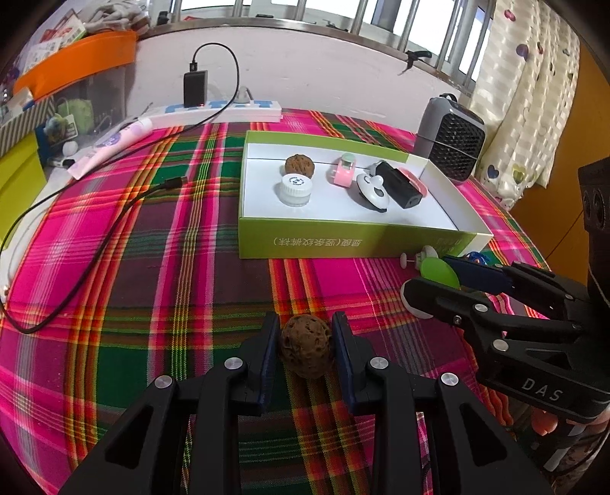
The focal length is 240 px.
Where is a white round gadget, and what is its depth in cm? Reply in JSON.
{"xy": [295, 188], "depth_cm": 18.3}
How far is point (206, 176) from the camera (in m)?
0.207
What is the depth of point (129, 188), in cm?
18.0
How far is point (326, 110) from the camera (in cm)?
50.2
